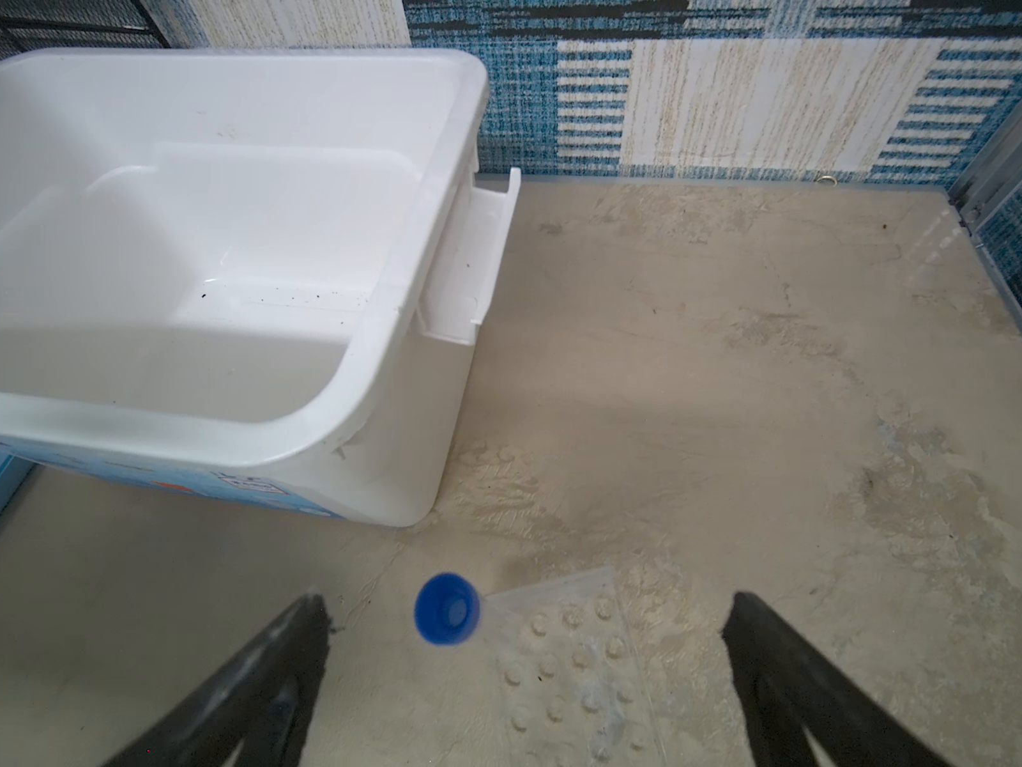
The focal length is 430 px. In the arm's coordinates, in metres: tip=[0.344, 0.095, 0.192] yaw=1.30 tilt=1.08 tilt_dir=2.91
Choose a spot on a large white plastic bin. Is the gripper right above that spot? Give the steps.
Large white plastic bin: at (213, 241)
Spot straight below the gripper: (546, 670)
Offset right in the image ~ -0.276 m
Offset up in the image ~ 0.290 m
Image right, in the arm's axes = (cos(yaw), sin(yaw)) = (cos(1.30), sin(1.30)) = (0.267, 0.964)
Image up, in the arm's axes = (-sin(yaw), cos(yaw)) = (-0.964, 0.267)
Move = offset right * image right + offset up * image up = -0.276 * (0.267, 0.964) + 0.290 * (-0.964, 0.267) = (-0.353, -0.189) m
Goal = tip + move = (0.344, 0.095) + (-0.353, -0.189) = (-0.009, -0.094) m
Length of the move = sqrt((-0.353)**2 + (-0.189)**2) = 0.400 m
Lined up (within 0.02 m)? 0.400 >= 0.02, so no
